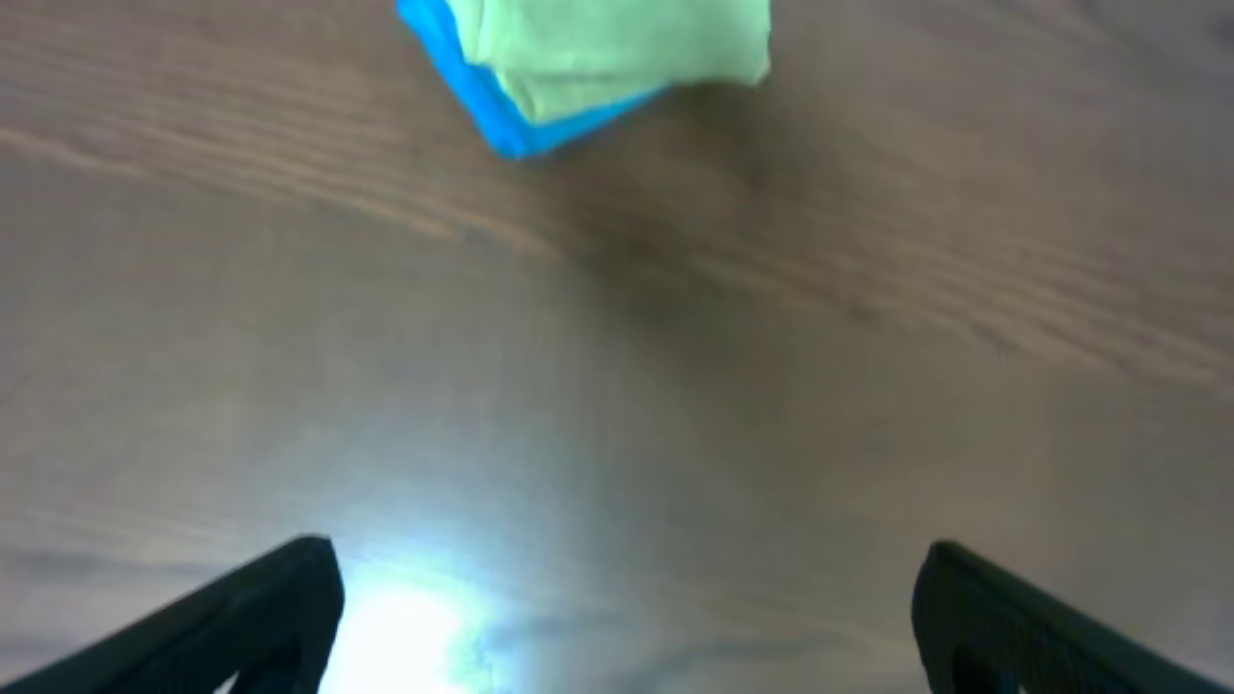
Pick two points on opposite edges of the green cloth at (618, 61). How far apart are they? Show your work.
Real size: about 14.2 cm
Edges: (471, 61), (768, 61)
Apparent size = 768 - 471 = 297 px
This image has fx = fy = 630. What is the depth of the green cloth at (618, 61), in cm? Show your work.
Distance = focal length * real size / apparent size = 630 * 14.2 / 297 = 30.1 cm
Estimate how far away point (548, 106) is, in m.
0.294
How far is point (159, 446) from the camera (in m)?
0.305
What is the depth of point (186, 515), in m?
0.304
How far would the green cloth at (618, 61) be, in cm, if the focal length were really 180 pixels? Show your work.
Distance = focal length * real size / apparent size = 180 * 14.2 / 297 = 8.6 cm
